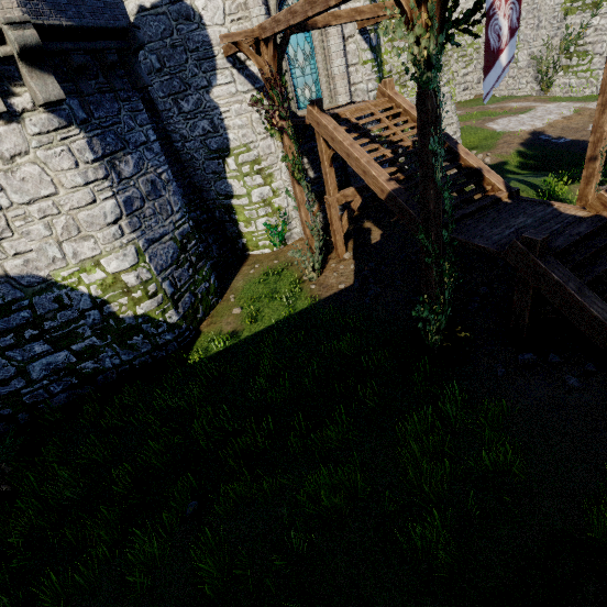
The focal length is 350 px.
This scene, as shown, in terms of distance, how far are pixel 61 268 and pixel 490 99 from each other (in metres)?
34.0

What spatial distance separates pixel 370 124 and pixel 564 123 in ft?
46.8

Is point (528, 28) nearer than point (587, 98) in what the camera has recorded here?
No

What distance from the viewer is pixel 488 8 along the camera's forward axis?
512cm

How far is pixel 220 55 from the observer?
1238cm

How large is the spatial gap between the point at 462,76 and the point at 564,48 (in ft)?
24.2

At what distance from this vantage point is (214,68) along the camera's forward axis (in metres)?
12.6

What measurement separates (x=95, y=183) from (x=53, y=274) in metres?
2.58

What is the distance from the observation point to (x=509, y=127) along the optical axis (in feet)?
72.6

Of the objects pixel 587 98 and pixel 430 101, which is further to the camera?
pixel 587 98

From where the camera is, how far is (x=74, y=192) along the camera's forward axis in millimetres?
8759

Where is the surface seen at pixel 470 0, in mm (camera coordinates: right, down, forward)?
(13875, -25231, 28472)

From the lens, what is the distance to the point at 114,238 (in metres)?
9.57

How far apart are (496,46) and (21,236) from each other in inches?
418

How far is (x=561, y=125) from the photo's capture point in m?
20.8

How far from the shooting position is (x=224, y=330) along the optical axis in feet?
39.4

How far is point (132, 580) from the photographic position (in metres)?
5.70

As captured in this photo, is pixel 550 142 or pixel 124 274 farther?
pixel 550 142

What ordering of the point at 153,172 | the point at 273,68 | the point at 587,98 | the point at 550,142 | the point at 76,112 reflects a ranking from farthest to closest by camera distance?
the point at 587,98 > the point at 550,142 > the point at 153,172 > the point at 273,68 > the point at 76,112

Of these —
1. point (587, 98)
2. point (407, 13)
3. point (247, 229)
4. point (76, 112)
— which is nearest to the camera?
point (407, 13)

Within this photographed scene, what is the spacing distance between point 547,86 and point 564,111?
8173mm

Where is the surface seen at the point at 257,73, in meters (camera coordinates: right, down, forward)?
(-1.69, -8.61, 13.13)

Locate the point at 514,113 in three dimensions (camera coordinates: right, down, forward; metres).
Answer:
(15.05, -13.57, 24.40)
